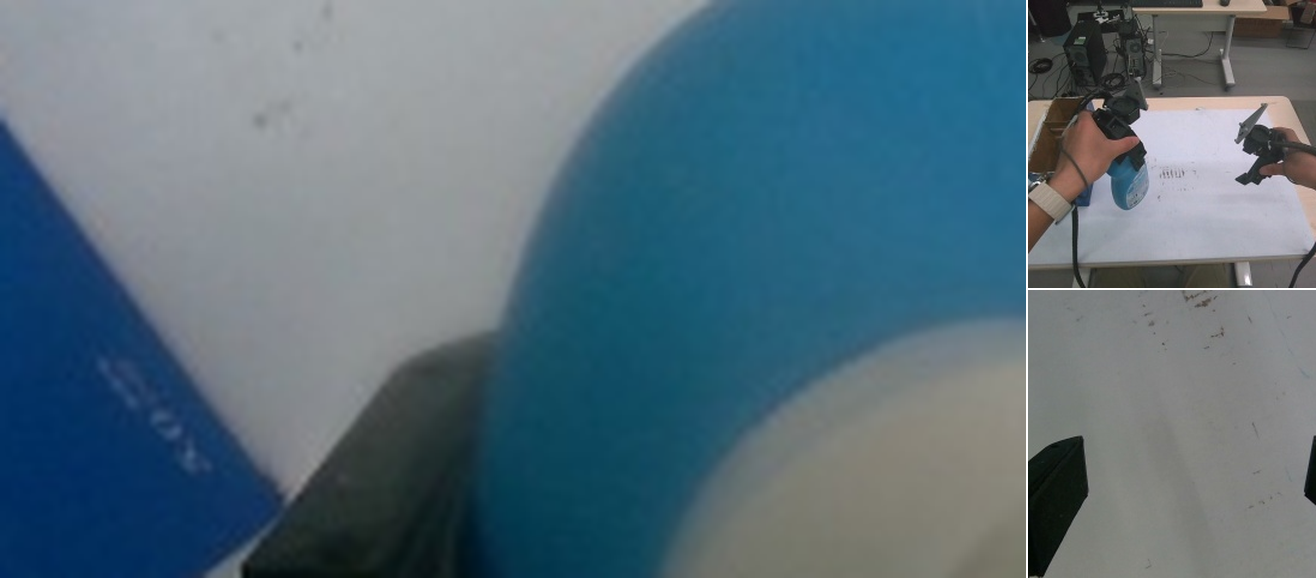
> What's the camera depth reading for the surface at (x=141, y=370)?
0.326 meters or so.
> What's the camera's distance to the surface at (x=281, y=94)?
Somewhere near 0.337 meters.
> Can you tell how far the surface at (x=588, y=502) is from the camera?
Approximately 0.081 meters.
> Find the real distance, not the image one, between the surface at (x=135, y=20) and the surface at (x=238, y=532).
The distance is about 0.126 meters.
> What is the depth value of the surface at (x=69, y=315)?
0.313 meters, roughly.
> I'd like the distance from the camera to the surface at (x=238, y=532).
The camera is 0.317 meters from the surface at (x=238, y=532).
